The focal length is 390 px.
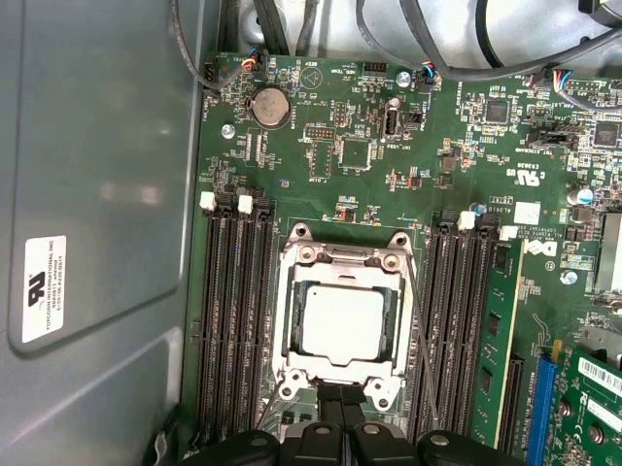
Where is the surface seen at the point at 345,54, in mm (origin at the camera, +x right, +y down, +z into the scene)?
(20, -108, 224)

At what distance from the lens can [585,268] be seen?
0.21 meters

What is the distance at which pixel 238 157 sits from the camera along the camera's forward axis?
0.714ft

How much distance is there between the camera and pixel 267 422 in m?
0.23

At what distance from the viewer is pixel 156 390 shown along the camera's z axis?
0.21 metres

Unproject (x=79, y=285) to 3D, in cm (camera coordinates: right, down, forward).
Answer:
(-7.9, 1.6, 13.0)

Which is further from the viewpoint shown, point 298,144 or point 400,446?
point 298,144

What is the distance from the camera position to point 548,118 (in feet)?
0.67

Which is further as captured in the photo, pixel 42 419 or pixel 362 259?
pixel 362 259

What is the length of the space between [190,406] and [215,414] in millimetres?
16

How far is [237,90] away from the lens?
21.6cm

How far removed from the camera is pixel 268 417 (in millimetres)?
225

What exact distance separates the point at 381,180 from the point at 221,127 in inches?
3.75

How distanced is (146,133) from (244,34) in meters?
0.10

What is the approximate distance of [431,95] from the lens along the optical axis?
0.21 m

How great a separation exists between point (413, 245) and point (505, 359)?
0.07 meters

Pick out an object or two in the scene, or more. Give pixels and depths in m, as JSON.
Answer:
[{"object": "cpu cover", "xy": [289, 321], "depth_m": 0.217}]

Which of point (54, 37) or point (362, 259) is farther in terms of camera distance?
point (362, 259)
